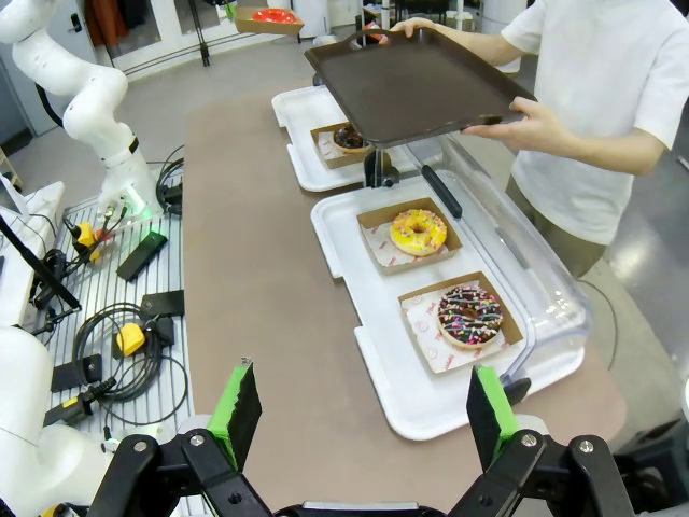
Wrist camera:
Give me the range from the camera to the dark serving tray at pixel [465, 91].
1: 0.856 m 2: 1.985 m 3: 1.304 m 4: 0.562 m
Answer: 4: 0.562 m
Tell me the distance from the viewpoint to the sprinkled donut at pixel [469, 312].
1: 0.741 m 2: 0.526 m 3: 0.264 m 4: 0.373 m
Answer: 2: 0.526 m
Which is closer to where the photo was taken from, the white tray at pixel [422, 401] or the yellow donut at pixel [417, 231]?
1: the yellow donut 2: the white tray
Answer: 2: the white tray
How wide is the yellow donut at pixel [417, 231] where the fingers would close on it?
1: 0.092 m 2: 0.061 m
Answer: 1: 0.092 m
